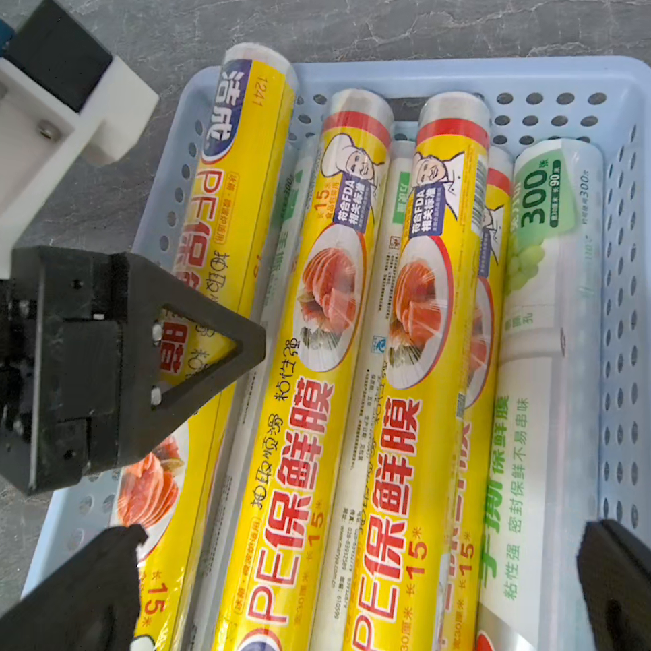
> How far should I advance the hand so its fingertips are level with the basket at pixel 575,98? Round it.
19 centimetres
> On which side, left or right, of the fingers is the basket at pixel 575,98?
Right
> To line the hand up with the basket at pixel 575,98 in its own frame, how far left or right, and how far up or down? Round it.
Right: 11 centimetres, up: 7 centimetres
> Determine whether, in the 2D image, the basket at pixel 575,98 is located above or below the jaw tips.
Above
